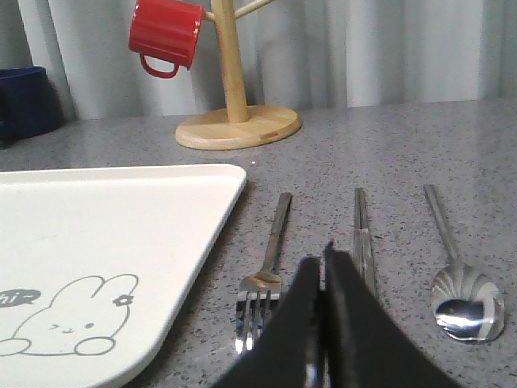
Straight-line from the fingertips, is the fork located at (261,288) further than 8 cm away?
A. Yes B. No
A. Yes
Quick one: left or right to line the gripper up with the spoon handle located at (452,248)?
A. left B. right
B. right
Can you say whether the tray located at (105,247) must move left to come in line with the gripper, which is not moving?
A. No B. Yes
A. No
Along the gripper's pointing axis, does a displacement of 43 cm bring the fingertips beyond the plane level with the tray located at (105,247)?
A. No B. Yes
B. Yes
